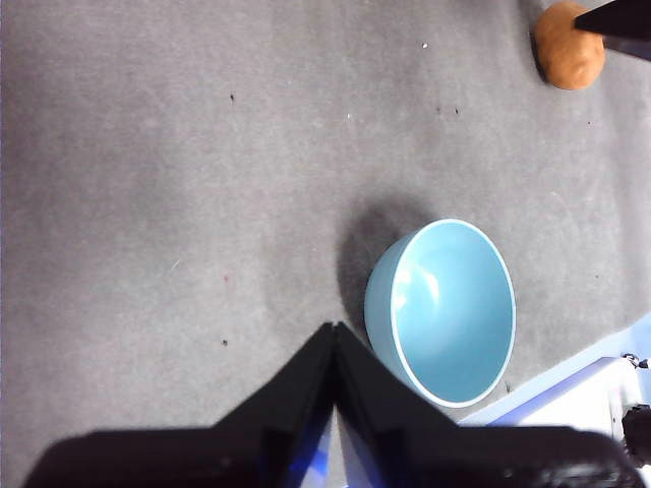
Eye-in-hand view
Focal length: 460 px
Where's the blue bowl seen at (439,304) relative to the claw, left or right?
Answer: Right, that's it.
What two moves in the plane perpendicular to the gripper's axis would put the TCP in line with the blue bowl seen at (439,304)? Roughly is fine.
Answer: It's 8 cm to the right and 10 cm down in the gripper's frame.
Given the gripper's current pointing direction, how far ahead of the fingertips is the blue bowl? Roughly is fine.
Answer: Roughly 21 cm.
